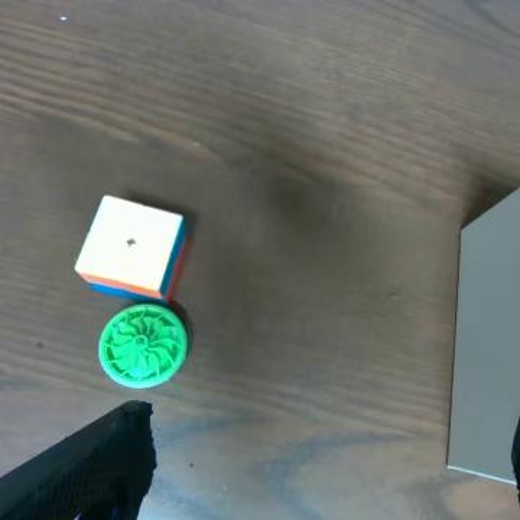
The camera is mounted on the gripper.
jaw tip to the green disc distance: 0.22 m
